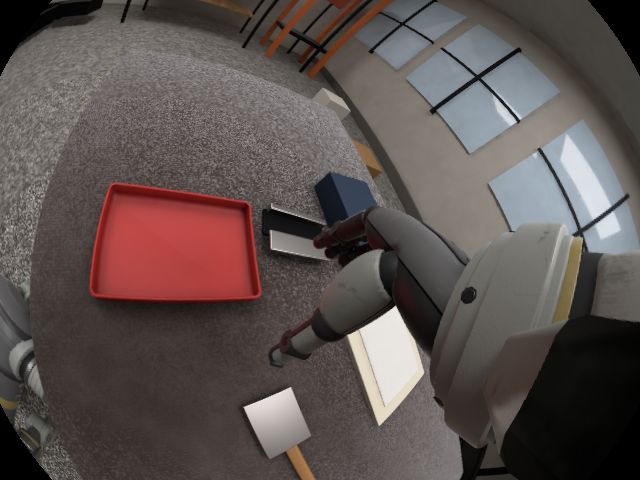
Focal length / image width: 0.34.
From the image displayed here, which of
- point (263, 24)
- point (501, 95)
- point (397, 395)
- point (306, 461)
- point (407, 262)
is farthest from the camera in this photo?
point (263, 24)

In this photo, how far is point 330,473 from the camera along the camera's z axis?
20.1cm

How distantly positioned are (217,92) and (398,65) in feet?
14.101

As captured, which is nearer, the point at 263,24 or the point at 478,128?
the point at 478,128

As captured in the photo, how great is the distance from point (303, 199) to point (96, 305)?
0.407 meters

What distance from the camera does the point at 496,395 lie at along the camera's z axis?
0.045 feet

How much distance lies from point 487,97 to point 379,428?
150.78 inches

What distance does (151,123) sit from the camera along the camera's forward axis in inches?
10.75

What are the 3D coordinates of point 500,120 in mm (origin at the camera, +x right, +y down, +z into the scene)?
(2545, -1685, 1965)

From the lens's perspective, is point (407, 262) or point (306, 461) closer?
point (407, 262)

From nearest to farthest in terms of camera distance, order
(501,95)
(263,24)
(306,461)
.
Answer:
(306,461)
(501,95)
(263,24)

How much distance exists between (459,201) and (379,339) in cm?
302.7

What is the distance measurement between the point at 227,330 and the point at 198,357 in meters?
0.053

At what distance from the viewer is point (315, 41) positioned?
327.3 cm

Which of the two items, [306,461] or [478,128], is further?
[478,128]

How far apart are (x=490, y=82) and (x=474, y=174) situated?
158.6 cm

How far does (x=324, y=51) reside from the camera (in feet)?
10.300

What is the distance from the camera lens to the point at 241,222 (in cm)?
32.3

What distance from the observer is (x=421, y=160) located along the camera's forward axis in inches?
118.89

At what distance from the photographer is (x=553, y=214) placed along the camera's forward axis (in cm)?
157.8

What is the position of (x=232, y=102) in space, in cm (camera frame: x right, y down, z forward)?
(-22.2, -34.8, 44.2)

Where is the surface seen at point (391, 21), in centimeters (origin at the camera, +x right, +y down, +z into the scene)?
(158.7, -484.9, 285.3)

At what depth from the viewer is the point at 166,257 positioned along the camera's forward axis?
0.738ft
